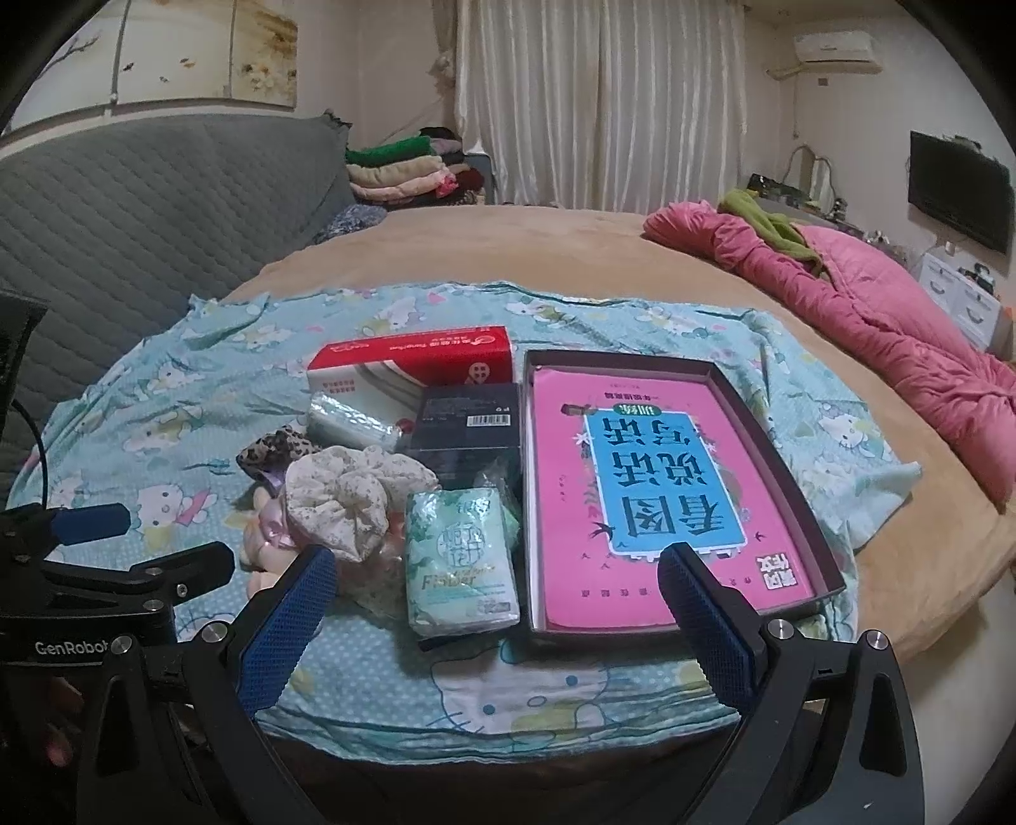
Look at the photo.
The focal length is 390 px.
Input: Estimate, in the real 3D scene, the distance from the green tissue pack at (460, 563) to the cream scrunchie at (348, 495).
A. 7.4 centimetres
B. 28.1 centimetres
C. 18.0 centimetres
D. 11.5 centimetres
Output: A. 7.4 centimetres
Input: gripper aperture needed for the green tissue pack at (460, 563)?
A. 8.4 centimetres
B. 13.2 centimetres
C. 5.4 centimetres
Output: C. 5.4 centimetres
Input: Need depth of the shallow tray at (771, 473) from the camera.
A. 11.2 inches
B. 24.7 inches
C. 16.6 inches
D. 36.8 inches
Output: A. 11.2 inches
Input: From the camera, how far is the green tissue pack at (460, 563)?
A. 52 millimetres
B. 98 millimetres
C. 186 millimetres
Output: C. 186 millimetres
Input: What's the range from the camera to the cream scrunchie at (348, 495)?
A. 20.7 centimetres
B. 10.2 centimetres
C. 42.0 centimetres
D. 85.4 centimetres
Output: A. 20.7 centimetres
